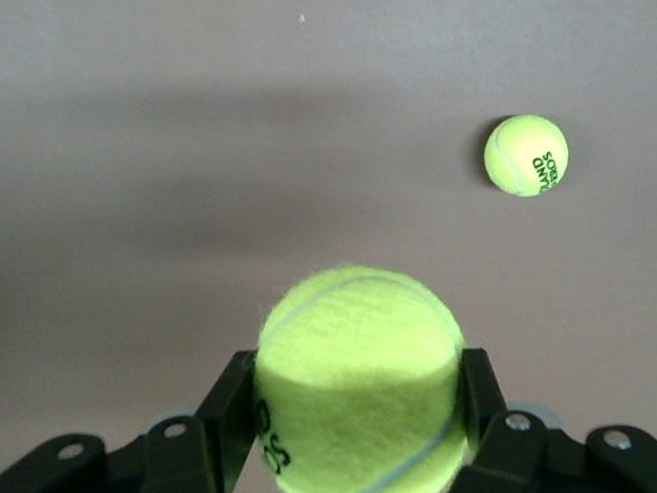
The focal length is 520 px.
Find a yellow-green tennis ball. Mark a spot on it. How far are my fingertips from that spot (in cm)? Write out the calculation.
Where the fingertips would meet: pixel (360, 371), depth ~ 16.4 cm
Yellow-green tennis ball: pixel (357, 364), depth ~ 12.8 cm
Forward = object depth - fingertip depth = 12.8 - 16.4 = -3.6 cm
Right of the fingertips ~ 0.2 cm
Down from the fingertips ~ -1.5 cm
Distance = sqrt(forward**2 + right**2 + down**2) = sqrt((-3.6)**2 + 0.2**2 + (-1.5)**2) = 3.9 cm
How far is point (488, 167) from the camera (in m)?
0.437
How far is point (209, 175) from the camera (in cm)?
46.2
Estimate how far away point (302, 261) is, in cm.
48.3
